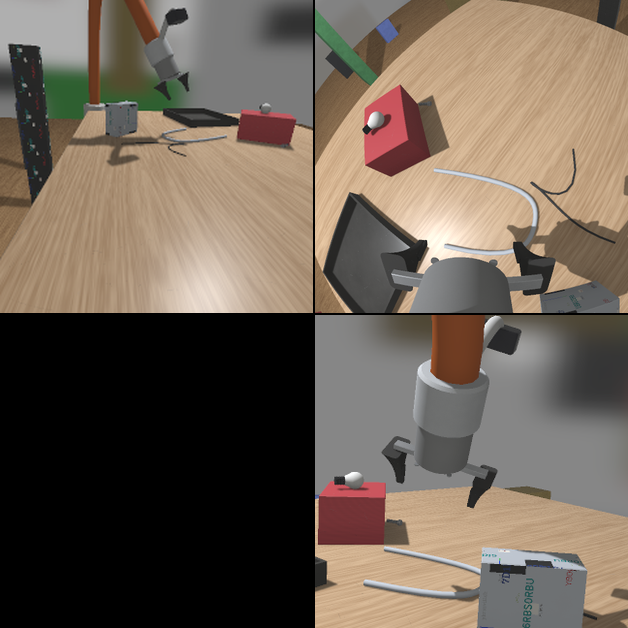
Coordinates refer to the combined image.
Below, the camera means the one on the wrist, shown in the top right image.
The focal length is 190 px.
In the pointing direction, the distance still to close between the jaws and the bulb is 12.8 cm.
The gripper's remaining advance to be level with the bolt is 23.0 cm.
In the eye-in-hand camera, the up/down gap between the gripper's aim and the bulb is 11.3 cm up.
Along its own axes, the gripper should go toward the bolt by 9.9 cm to the left and 15.1 cm up.
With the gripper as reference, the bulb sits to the left.
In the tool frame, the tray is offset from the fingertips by 22.0 cm to the left, 14.0 cm down and 10.7 cm forward.
